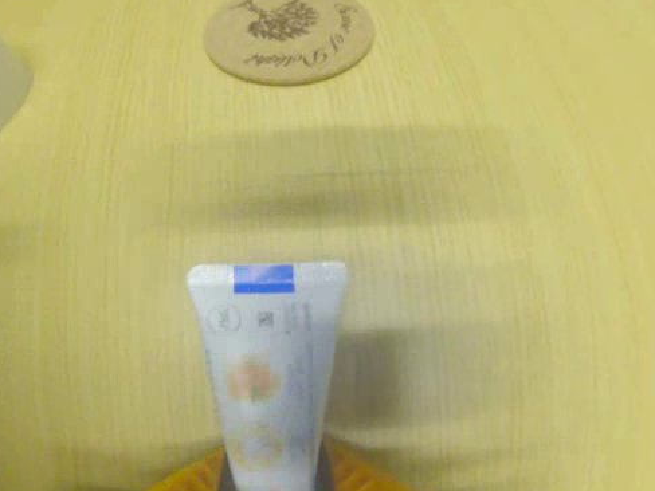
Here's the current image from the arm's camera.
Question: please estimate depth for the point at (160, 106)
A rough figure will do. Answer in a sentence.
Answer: The picture puts the point at (160, 106) at a depth of 20 centimetres.

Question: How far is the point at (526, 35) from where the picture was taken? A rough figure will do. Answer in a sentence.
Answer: Relative to the camera, the point at (526, 35) sits at a depth of 22 centimetres.

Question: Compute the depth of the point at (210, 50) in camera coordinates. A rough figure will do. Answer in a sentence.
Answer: The point at (210, 50) lies at roughly 21 centimetres from the camera.

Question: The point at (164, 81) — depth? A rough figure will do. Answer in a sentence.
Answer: The distance between the camera and the point at (164, 81) comes out to 21 centimetres.

